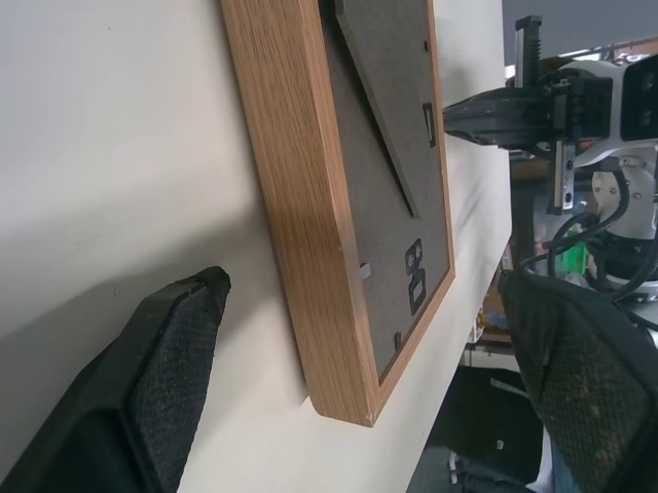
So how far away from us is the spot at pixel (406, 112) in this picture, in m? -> 0.151
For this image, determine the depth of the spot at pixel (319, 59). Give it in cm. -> 9.2
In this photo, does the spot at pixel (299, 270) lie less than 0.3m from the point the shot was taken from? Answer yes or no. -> Yes.
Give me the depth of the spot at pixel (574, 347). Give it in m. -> 0.070
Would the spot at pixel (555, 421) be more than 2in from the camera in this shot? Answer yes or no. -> Yes.
